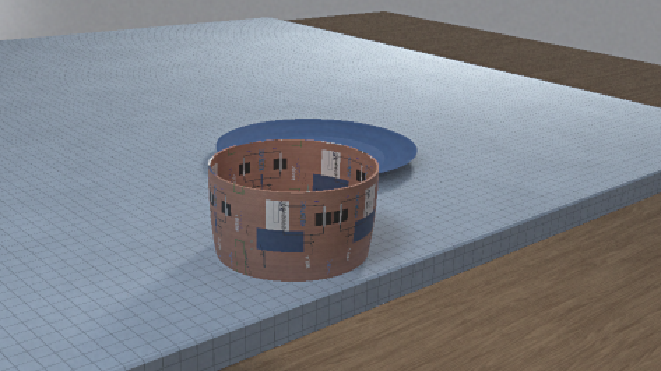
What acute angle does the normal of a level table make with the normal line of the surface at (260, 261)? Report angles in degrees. 83
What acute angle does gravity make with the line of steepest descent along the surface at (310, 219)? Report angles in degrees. 2
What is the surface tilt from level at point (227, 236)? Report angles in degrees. 85
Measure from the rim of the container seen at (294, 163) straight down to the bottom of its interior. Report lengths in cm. 6.7
